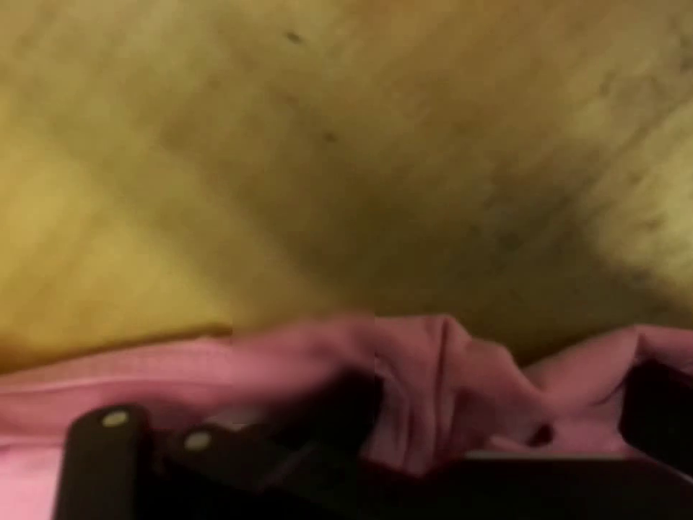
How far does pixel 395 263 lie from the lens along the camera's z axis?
12.1cm

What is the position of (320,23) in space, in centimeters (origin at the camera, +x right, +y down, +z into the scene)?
(-0.5, -4.5, 10.1)

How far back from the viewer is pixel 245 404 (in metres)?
0.126

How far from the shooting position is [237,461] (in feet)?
0.317

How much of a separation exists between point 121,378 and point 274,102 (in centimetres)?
7.2

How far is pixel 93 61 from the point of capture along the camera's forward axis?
10.5cm

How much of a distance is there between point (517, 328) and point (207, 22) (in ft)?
0.312

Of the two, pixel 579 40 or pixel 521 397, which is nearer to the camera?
pixel 579 40

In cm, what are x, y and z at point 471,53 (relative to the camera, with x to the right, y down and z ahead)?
(2.5, -4.1, 10.3)

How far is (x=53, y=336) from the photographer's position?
0.129 m

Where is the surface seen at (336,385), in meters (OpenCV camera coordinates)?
(-0.002, 0.030, 0.126)

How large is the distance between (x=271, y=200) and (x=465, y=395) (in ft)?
0.213

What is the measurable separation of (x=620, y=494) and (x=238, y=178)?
0.092 metres

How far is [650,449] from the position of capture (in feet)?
0.402

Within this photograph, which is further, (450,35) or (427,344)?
(427,344)

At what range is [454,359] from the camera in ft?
0.407

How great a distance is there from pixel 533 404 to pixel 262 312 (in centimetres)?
6.8

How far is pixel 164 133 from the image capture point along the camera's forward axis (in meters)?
0.110

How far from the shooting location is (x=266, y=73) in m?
0.105

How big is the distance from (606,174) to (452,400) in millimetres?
63
